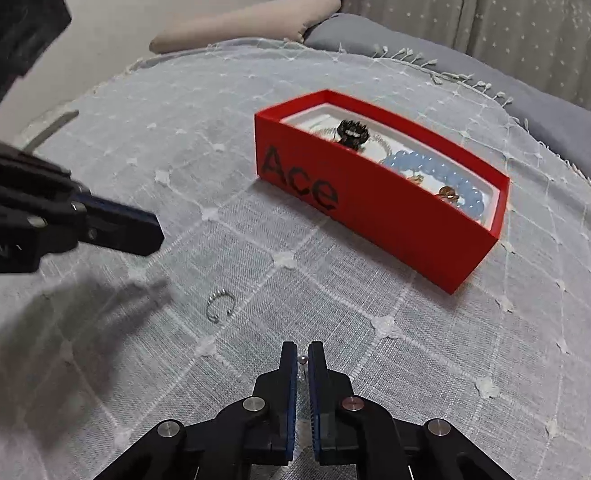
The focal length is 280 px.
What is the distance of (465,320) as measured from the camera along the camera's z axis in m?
0.146

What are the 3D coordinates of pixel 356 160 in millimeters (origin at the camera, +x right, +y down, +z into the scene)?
(35, -47, 155)

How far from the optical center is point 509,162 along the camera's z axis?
0.985 ft

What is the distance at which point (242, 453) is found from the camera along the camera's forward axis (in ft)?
0.178

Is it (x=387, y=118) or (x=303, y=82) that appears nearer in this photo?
(x=387, y=118)

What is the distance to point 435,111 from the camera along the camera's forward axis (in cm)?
39.4

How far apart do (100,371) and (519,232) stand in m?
0.353

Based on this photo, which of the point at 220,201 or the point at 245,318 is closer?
the point at 245,318

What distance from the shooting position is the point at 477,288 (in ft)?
0.534

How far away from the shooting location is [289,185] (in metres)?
0.210

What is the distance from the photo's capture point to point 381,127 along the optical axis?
21.5 centimetres

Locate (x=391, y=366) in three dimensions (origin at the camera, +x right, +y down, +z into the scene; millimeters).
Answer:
(50, 65, 127)

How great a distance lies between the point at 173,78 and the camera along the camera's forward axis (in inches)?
19.36

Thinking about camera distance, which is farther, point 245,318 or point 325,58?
point 325,58

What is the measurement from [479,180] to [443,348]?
0.431 feet

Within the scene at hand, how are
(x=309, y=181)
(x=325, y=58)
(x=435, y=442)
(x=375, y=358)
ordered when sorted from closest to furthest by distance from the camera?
(x=435, y=442) < (x=375, y=358) < (x=309, y=181) < (x=325, y=58)

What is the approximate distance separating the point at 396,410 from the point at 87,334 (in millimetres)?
184

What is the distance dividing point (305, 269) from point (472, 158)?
0.517 ft

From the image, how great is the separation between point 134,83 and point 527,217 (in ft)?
2.550

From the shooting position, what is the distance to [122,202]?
0.209m

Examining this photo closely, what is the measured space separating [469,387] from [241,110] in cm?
37.0

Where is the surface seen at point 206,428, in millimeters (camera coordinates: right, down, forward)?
(-27, 54, 64)

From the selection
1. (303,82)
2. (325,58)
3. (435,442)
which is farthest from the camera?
(325,58)
